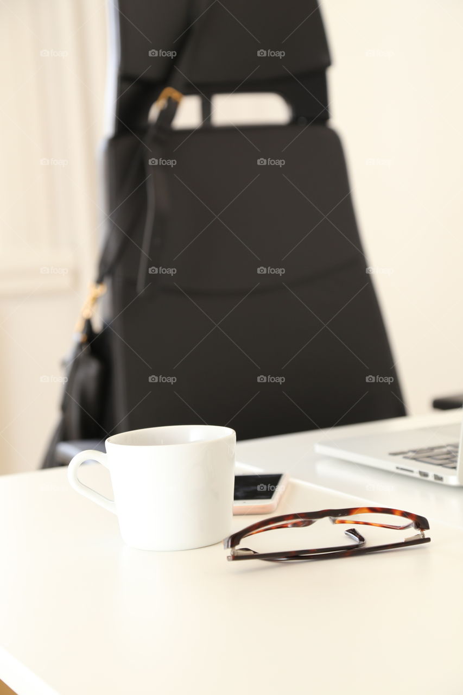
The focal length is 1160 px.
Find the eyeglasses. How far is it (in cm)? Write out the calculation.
Position in the image: (334, 519)
Opposite edges: (223, 544), (427, 525)
Apparent size = √((427 − 223)² + (544 − 525)²) = 205 px
Actual size ≈ 14.2 cm
Distance from the camera = focal length × actual size / apparent size = 1160 × 14.2 / 205 = 80.4 cm
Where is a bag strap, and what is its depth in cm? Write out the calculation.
Position in the image: (151, 171)
Opposite edges: (101, 284), (195, 21)
Apparent size = √((195 − 101)² + (284 − 21)²) = 279 px
Actual size ≈ 37.5 cm
Distance from the camera = focal length × actual size / apparent size = 1160 × 37.5 / 279 = 155.9 cm
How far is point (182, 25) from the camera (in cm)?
155.8
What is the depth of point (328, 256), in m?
1.66
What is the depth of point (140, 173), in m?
1.56
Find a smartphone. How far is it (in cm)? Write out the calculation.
Position in the image: (258, 493)
Opposite edges: (233, 504), (287, 479)
Apparent size = √((287 − 233)² + (504 − 479)²) = 60 px
Actual size ≈ 4.8 cm
Distance from the camera = focal length × actual size / apparent size = 1160 × 4.8 / 60 = 92.8 cm
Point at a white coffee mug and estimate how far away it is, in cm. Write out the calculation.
Position in the image: (167, 484)
Opposite edges: (67, 476), (233, 490)
Apparent size = √((233 − 67)² + (490 − 476)²) = 167 px
Actual size ≈ 11.6 cm
Distance from the camera = focal length × actual size / apparent size = 1160 × 11.6 / 167 = 80.6 cm
